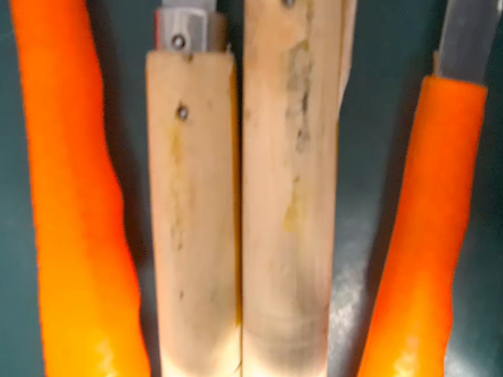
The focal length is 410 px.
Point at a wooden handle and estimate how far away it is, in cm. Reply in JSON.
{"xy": [192, 127], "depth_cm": 8.7}
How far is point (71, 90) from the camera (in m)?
0.10
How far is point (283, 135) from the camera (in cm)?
8.4
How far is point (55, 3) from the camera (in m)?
0.09
